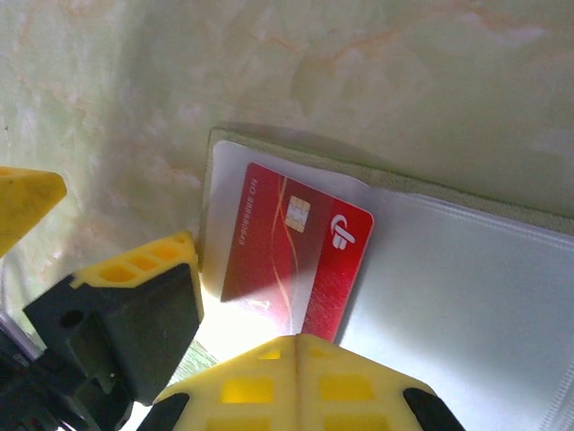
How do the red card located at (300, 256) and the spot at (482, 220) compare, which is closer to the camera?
The spot at (482, 220).
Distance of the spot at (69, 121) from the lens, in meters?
Around 0.219 m.
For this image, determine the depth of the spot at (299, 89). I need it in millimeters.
Around 128 mm.
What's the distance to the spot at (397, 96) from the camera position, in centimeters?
Around 11.0 cm.
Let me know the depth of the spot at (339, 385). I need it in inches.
Around 2.8 in.
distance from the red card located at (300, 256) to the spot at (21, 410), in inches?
Around 4.0 in.
